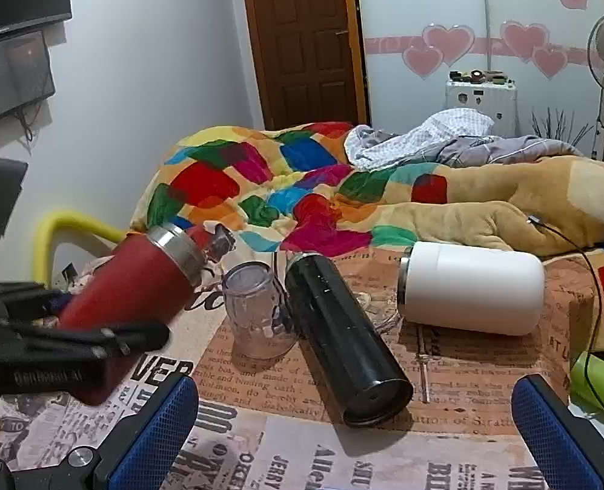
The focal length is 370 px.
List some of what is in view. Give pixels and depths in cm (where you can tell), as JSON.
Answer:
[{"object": "red cup", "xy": [133, 285], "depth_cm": 20.7}, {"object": "colourful blanket", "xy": [303, 188]}, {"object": "white cup", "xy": [472, 291], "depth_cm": 30.7}, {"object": "black cup", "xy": [345, 340], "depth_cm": 30.3}, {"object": "clear glass cup", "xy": [254, 315]}, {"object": "round table", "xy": [363, 485], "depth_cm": 24.4}]

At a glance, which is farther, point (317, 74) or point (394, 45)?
point (317, 74)

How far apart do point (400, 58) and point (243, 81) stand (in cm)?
139.6

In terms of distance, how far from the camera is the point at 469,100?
158.5 centimetres

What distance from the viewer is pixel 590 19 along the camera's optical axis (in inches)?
52.24

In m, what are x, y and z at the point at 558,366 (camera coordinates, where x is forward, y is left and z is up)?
(0.298, -0.256, -0.120)

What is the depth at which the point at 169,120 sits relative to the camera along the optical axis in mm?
2004

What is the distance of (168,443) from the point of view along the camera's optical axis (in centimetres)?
9.2

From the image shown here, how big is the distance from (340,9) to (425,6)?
0.85 meters

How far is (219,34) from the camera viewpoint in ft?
7.87

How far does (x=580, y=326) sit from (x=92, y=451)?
1.869ft

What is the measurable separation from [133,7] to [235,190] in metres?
1.52

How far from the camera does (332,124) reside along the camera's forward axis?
1190 mm

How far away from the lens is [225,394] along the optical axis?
0.35 m

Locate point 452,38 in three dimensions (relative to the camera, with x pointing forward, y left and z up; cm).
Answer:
(172.8, -78.3, 116.9)

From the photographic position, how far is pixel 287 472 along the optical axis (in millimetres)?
268

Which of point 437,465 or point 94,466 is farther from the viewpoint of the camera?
point 437,465

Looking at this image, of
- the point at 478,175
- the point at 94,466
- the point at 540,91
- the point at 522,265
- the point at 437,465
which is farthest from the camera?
the point at 540,91
